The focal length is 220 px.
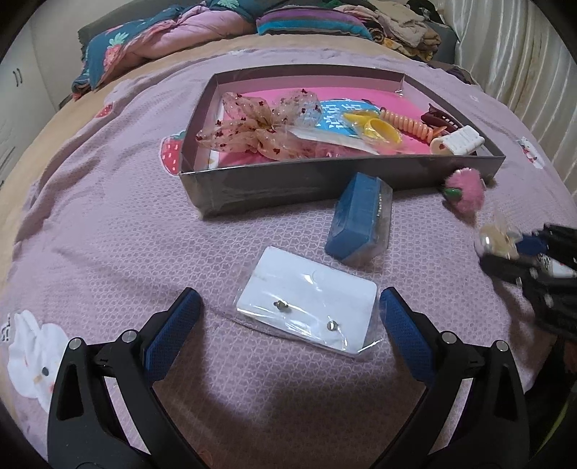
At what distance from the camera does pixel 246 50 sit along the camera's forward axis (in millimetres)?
418

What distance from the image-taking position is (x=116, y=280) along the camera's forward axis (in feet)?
0.37

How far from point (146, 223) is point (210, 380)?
11.6 cm

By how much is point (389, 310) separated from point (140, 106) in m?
0.38

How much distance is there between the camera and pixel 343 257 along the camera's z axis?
0.12 m

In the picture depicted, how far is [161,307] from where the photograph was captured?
10.5cm

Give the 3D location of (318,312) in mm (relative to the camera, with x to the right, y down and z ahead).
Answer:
(14, 39, 100)

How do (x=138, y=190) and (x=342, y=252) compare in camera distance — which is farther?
(x=138, y=190)

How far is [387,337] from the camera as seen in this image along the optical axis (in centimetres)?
9.8

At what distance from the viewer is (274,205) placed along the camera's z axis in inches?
5.67

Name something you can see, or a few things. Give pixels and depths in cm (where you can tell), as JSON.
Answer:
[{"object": "tray", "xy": [289, 184], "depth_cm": 13.0}, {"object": "bed", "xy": [90, 231]}, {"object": "earring card", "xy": [307, 310], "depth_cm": 10.0}]

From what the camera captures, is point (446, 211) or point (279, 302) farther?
point (446, 211)

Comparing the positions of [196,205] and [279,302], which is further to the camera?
[196,205]

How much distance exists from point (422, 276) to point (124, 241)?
20.4cm

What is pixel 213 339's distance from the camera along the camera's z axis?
99 millimetres

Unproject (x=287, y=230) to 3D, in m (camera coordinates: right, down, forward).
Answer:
(0.000, 0.000, 0.135)

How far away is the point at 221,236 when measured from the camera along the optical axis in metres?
0.13

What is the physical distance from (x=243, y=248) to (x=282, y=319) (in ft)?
0.16
